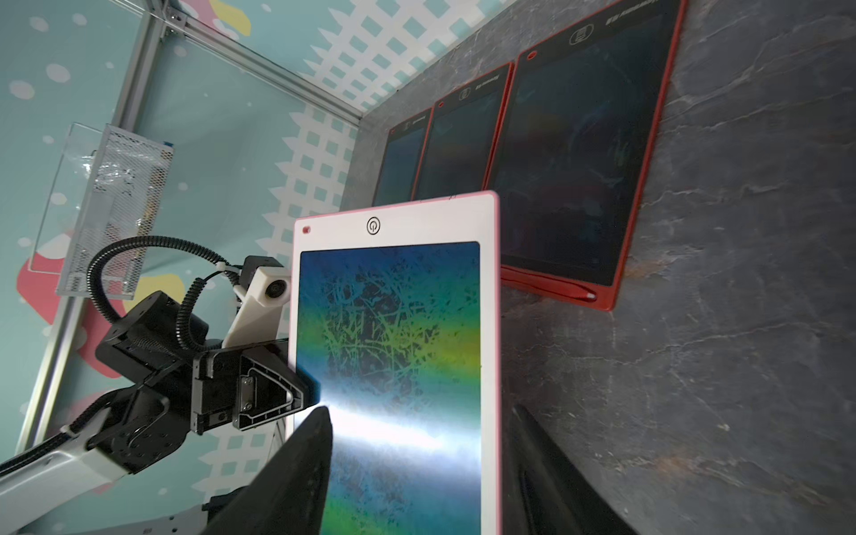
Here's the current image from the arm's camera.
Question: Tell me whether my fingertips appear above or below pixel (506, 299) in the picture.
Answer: below

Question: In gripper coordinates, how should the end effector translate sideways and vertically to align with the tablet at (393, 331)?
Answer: 0.8 inches left, 1.9 inches down

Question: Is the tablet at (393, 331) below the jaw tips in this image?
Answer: no

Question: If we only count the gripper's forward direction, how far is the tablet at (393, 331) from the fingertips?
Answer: 4.1 inches

